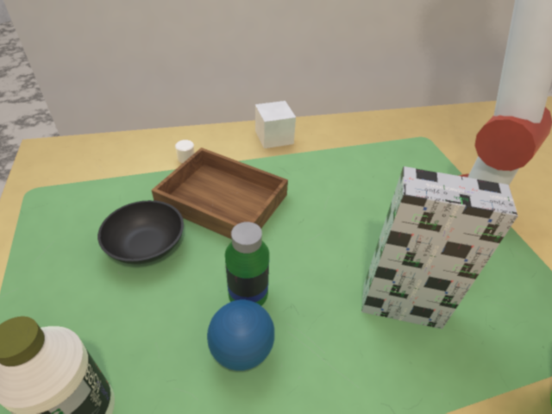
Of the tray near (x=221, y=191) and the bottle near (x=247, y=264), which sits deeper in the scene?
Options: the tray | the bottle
the tray
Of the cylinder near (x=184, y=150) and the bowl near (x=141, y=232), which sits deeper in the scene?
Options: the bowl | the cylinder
the cylinder
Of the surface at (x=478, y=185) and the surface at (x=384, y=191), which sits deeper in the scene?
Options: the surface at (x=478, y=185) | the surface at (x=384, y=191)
the surface at (x=384, y=191)
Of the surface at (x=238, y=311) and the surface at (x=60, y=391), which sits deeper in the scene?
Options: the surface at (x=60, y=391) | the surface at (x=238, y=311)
the surface at (x=238, y=311)
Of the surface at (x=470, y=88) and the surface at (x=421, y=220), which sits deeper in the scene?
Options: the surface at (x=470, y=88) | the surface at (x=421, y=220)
the surface at (x=470, y=88)
